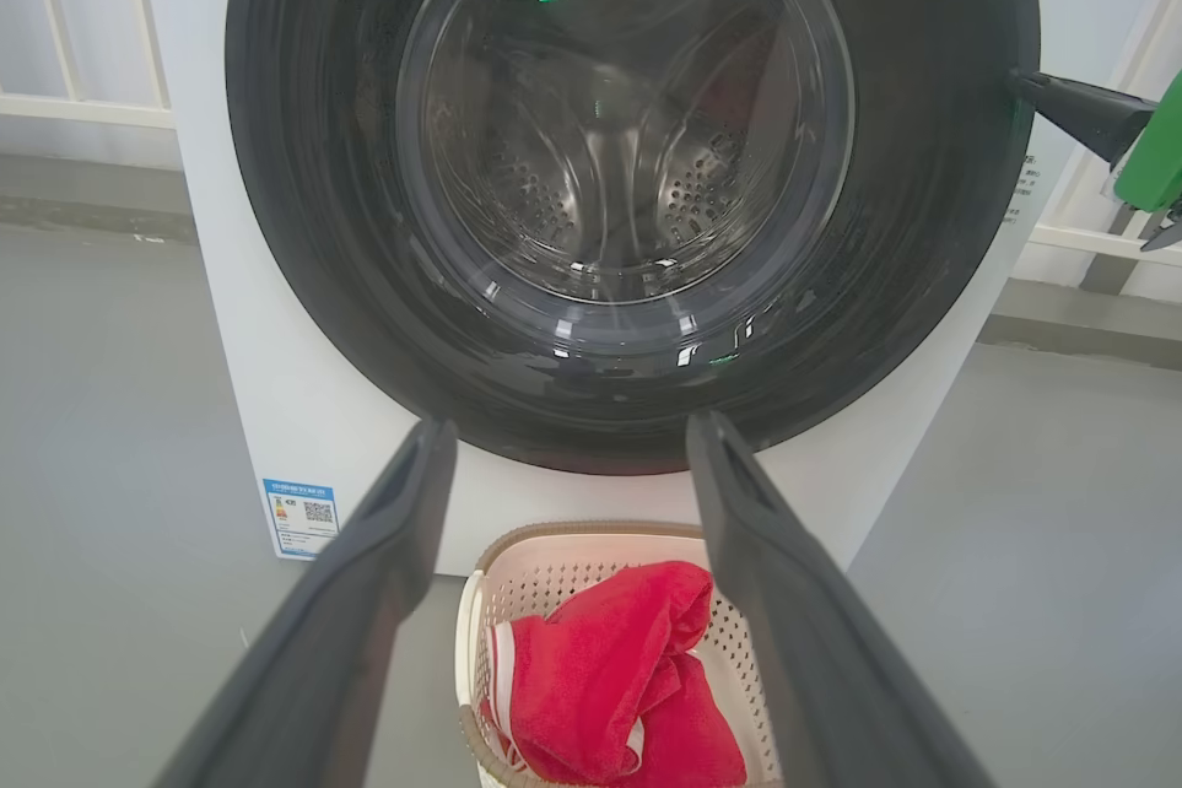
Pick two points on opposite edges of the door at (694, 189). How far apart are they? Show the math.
Actual span ≈ 48.5 cm
Opposite edges: (247, 189), (1013, 189)
Span in the image = 1013 - 247 = 766 px
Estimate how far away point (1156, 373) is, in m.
1.340
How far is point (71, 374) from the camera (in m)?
0.923
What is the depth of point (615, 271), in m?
0.494
